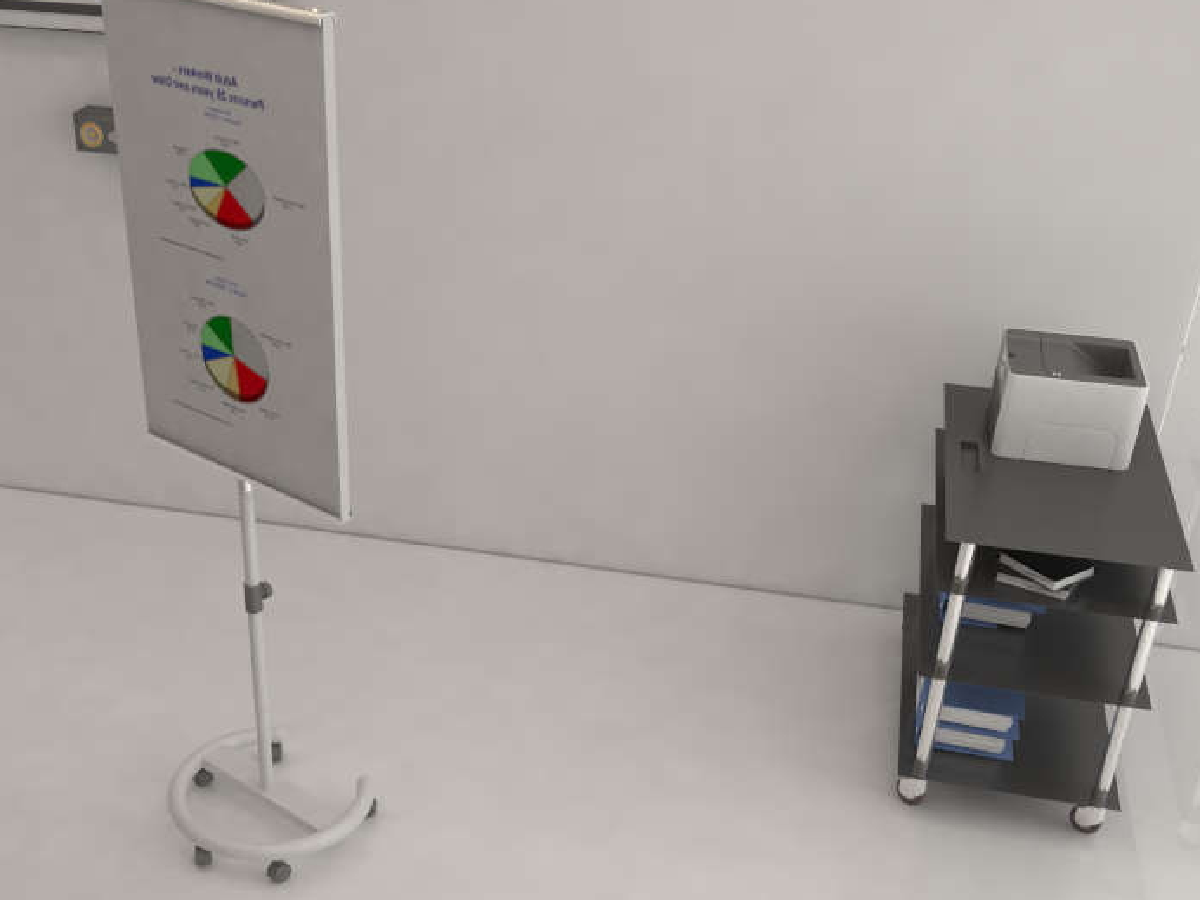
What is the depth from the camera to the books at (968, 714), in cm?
430.7
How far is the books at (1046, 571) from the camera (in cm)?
383.4
